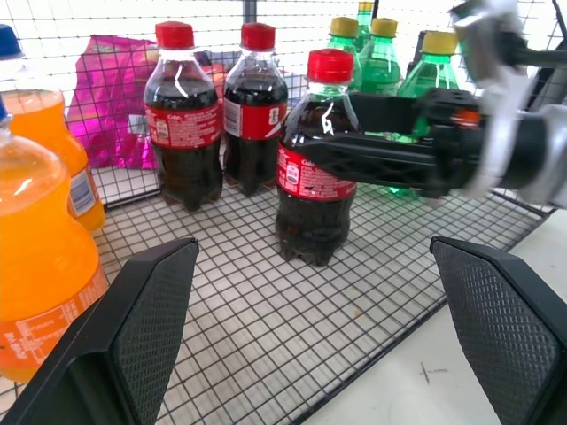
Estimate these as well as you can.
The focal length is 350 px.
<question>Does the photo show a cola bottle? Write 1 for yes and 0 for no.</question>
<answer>1</answer>
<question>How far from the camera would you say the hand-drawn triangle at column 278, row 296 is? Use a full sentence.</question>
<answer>I can't tell, because I don't see any hand-drawn triangle.</answer>
